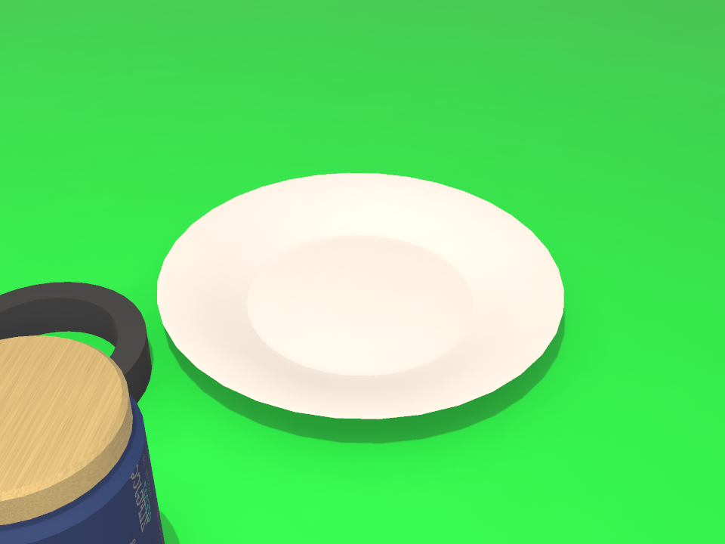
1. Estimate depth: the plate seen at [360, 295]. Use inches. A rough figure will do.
21
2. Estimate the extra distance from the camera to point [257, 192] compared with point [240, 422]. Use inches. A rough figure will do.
5
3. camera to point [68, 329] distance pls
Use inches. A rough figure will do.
20
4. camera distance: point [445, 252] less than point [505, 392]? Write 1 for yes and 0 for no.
0
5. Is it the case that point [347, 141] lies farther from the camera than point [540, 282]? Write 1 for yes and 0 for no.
1
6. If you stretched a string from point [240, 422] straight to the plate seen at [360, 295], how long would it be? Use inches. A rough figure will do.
5
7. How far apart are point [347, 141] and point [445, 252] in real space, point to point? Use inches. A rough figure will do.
7
